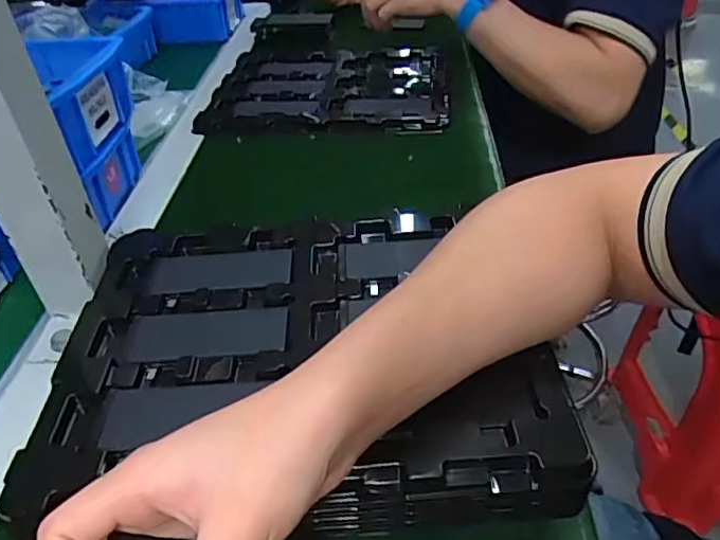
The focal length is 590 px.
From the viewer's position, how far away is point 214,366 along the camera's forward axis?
332 millimetres

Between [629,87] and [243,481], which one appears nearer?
[243,481]

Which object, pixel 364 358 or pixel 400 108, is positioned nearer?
pixel 364 358

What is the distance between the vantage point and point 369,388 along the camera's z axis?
235 millimetres

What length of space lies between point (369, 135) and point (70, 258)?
0.330 meters

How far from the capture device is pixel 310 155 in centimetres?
61.9

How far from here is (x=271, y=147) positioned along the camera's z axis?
2.029ft

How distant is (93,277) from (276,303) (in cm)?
13.1

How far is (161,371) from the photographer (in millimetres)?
335

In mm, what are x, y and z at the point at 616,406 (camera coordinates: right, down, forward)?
(490, 259, 1125)

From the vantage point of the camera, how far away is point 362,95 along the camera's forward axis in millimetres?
670

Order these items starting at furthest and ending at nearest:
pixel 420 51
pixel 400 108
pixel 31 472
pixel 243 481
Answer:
1. pixel 420 51
2. pixel 400 108
3. pixel 31 472
4. pixel 243 481

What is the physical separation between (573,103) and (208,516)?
0.594m

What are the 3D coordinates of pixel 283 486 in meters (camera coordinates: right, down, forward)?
(-0.027, 0.076, 0.209)

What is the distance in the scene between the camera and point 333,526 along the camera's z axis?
28.4cm

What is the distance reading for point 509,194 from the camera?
0.334m

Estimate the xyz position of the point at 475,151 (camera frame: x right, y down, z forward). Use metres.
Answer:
(0.119, -0.122, 0.609)

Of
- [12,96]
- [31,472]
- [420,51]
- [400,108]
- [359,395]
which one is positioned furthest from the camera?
[420,51]

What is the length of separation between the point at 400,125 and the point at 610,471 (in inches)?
33.35

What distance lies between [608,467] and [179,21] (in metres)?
1.060

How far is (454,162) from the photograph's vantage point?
60.9 cm

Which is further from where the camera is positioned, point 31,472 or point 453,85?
point 453,85

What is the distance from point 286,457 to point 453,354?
0.098 m
